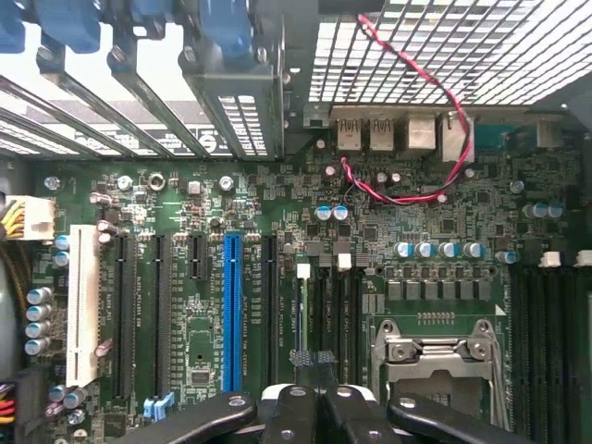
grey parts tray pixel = grey parts tray not visible
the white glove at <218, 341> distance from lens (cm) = not in this picture
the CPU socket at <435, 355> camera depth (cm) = 20.2
